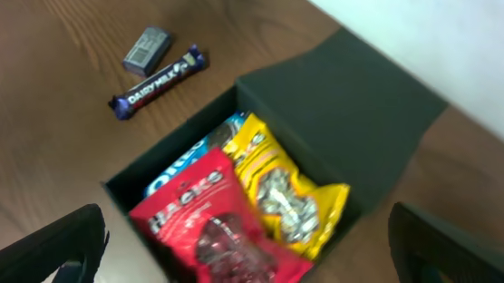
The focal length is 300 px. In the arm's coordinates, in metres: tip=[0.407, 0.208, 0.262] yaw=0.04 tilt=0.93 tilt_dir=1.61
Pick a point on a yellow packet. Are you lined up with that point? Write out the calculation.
Yellow packet: pixel (300, 207)
Spot straight below the gripper: (242, 259)
Gap right in the picture ≈ 0.060 m
Gap up in the picture ≈ 0.052 m
Picture right, in the arm's axes = (cos(yaw), sin(yaw)) = (cos(0.04), sin(0.04)) = (0.999, 0.040)
Picture up, in the arm's axes = (-sin(yaw), cos(yaw)) = (-0.040, 0.999)
Move = gap right * picture right + gap up * picture up = 0.060 * (0.999, 0.040) + 0.052 * (-0.040, 0.999) = (0.058, 0.054) m
Target = tip + move = (0.407, 0.208) + (0.058, 0.054) = (0.465, 0.262) m
Distance to move = sqrt(0.058^2 + 0.054^2) = 0.079 m
Lined up (within 0.02 m)? 0.079 >= 0.02, so no
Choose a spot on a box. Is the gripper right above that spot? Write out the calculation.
Box: pixel (348, 112)
Spot straight below the gripper: (242, 259)
Gap right in the picture ≈ 0.135 m
Gap up in the picture ≈ 0.175 m
Picture right, in the arm's axes = (cos(yaw), sin(yaw)) = (cos(0.04), sin(0.04)) = (0.999, 0.040)
Picture up, in the arm's axes = (-sin(yaw), cos(yaw)) = (-0.040, 0.999)
Move = gap right * picture right + gap up * picture up = 0.135 * (0.999, 0.040) + 0.175 * (-0.040, 0.999) = (0.128, 0.180) m
Target = tip + move = (0.407, 0.208) + (0.128, 0.180) = (0.535, 0.388) m
Distance to move = sqrt(0.128^2 + 0.180^2) = 0.221 m
Lined up (within 0.02 m)? 0.221 >= 0.02, so no
